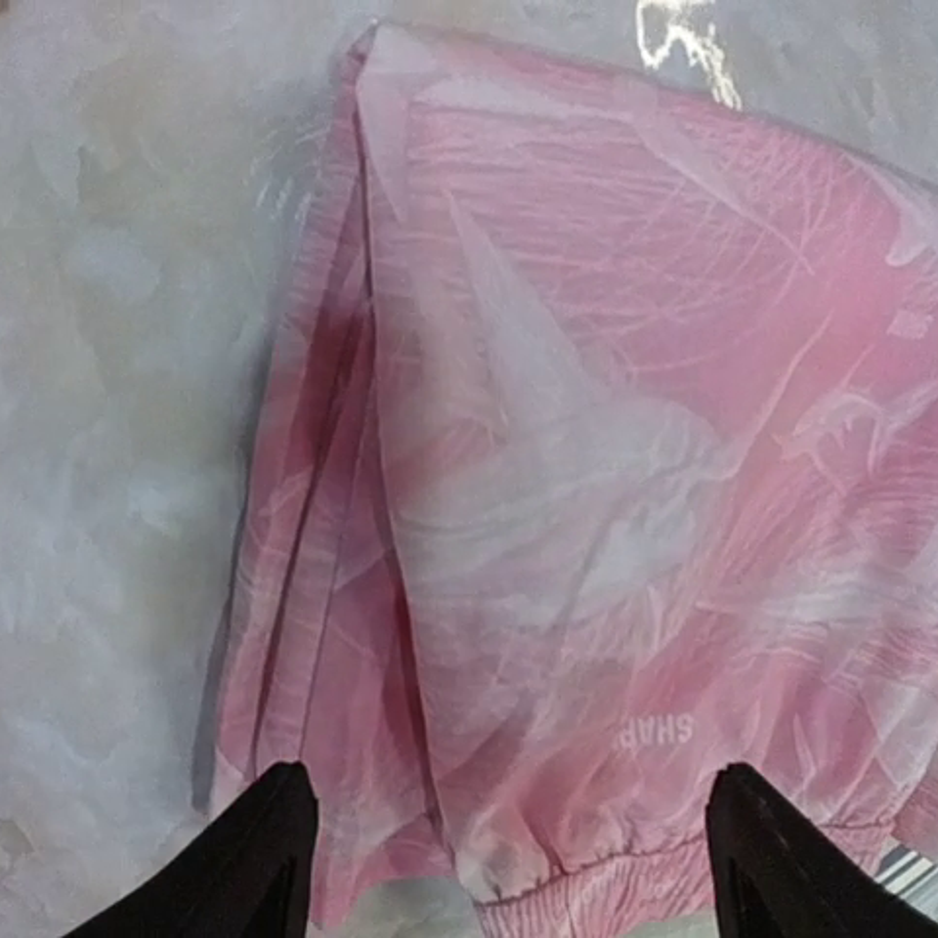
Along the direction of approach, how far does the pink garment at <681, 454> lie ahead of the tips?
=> about 2.5in
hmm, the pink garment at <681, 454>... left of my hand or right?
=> right
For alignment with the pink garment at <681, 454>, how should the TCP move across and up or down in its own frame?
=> right by 1.4in, then up by 1.2in
